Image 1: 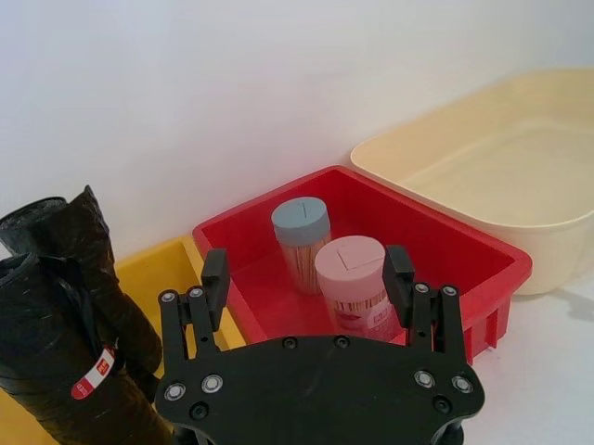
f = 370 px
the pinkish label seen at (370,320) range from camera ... 23.6cm
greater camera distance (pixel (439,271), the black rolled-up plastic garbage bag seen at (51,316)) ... Pixel (439,271)
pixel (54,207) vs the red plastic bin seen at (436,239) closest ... Pixel (54,207)
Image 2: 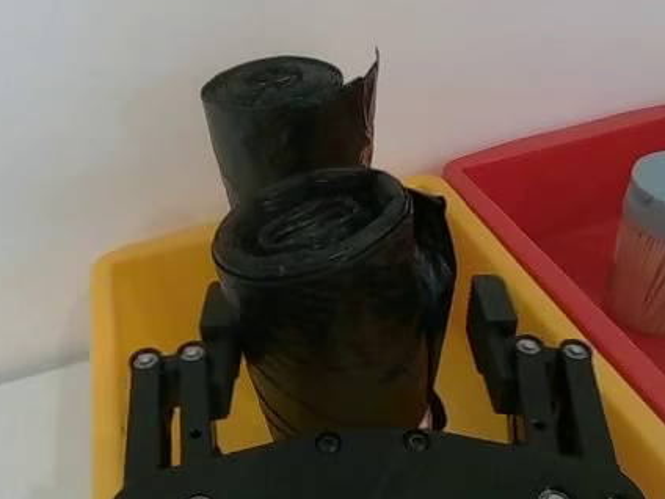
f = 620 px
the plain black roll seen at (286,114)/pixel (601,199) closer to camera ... The plain black roll seen at (286,114)
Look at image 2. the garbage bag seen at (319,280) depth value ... 14.3cm
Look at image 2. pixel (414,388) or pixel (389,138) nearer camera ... Pixel (414,388)
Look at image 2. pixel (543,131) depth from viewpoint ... 36.5cm
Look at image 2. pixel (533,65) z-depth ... 33.7cm
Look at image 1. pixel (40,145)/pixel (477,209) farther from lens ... Pixel (477,209)
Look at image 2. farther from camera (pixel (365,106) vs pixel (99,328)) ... Pixel (99,328)
